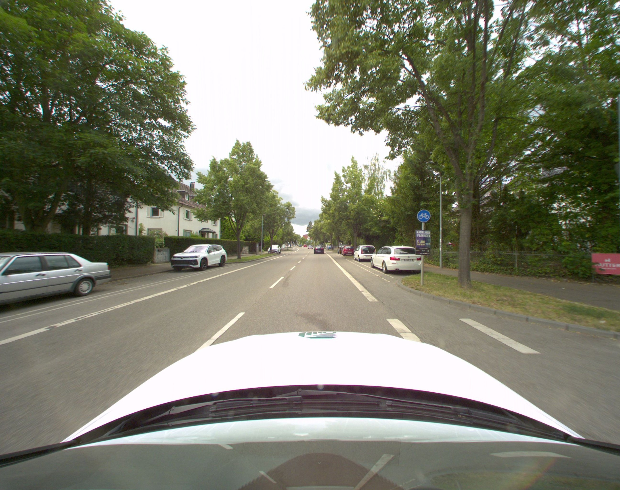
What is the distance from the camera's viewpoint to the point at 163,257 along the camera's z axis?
18.3m

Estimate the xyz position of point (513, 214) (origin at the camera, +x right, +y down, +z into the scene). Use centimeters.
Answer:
(892, -126, 1038)

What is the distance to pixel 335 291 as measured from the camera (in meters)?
7.69

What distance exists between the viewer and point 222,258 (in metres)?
17.2

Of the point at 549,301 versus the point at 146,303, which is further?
the point at 146,303

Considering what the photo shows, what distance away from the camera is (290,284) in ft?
29.6

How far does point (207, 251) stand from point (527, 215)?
1713cm

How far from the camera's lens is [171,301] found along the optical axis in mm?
6482

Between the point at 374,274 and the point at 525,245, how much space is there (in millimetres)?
6428

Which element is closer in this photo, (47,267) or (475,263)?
(47,267)

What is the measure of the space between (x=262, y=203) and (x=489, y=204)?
1848 centimetres

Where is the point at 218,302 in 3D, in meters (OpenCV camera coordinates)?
(-2.58, 1.57, 6.22)

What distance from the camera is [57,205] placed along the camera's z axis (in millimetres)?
11435

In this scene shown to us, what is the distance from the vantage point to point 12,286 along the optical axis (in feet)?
18.1

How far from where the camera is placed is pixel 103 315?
5.24 meters

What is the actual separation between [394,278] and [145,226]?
106 ft

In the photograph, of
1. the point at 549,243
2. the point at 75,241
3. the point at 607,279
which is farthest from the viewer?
the point at 75,241

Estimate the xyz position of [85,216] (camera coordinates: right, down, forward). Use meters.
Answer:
(-14.14, -1.67, 14.34)

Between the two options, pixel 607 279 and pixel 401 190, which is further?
pixel 401 190

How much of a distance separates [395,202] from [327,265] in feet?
22.2

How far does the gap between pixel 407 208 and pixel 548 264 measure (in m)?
8.91

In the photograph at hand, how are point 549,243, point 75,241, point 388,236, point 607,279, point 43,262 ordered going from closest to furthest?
1. point 43,262
2. point 607,279
3. point 549,243
4. point 75,241
5. point 388,236

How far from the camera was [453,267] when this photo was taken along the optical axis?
13045mm
